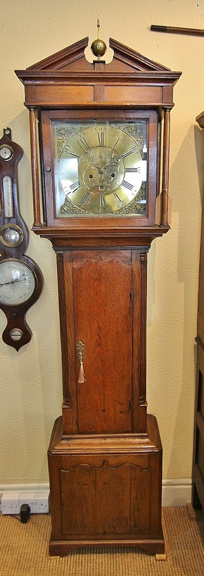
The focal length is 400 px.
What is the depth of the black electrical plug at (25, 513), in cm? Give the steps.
Endpoints: (25, 503), (25, 523)
Actual size ~ 9.3 cm
Size in pixels = 523 - 503 = 20 px
Depth = focal length * actual size / size in pixels = 400 * 9.3 / 20 = 186.0 cm
